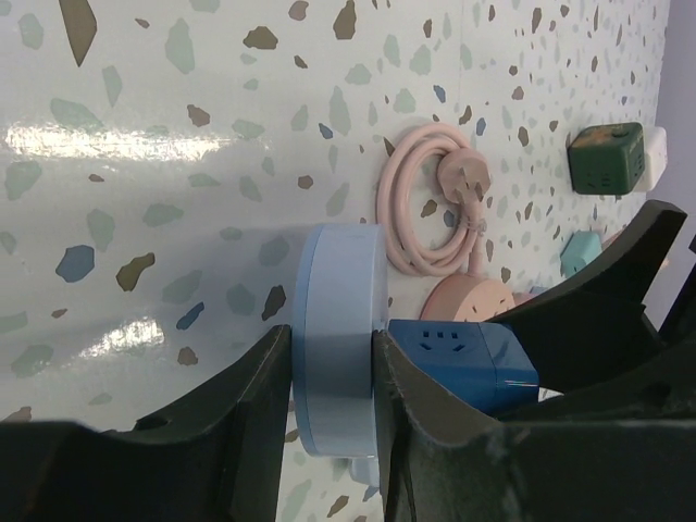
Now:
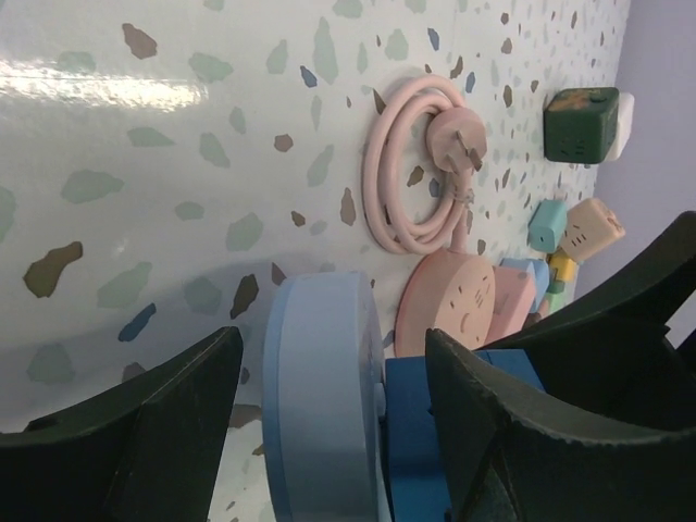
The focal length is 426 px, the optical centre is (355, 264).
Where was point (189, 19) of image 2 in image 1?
[233, 97]
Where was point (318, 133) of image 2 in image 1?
[335, 174]
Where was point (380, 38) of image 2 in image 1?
[388, 97]
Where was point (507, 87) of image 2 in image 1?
[522, 128]
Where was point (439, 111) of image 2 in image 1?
[447, 152]
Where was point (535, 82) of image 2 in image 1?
[554, 122]
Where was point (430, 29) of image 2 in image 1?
[435, 86]
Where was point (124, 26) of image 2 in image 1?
[188, 106]
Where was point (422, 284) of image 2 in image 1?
[438, 303]
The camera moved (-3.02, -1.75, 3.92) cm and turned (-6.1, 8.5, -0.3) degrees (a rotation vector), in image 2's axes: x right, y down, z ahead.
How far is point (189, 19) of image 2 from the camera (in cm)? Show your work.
Same point in image 1: (233, 97)
Lens distortion: small
Without the rotation = (233, 97) rotated by (6.1, -8.5, 0.3) degrees = (154, 29)
Parallax in x = 154 - 189 = -35 px
Pixels from centre = 154 - 355 = -201 px
Depth = (focal length · move right - pixels from centre · move ahead) / parallax = (426 · (-3.02) - (-201) · 3.92) / (-35) = (-1286.52 - (-787.92)) / (-35) = -498.6 / (-35) = 14.2 cm
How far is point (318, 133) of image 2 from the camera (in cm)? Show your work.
Same point in image 1: (335, 174)
Lens distortion: small
Without the rotation = (335, 174) rotated by (6.1, -8.5, 0.3) degrees = (270, 123)
Parallax in x = 270 - 318 = -48 px
Pixels from centre = 270 - 355 = -85 px
Depth = (focal length · move right - pixels from centre · move ahead) / parallax = (426 · (-3.02) - (-85) · 3.92) / (-48) = (-1286.52 - (-333.2)) / (-48) = -953.32 / (-48) = 19.9 cm
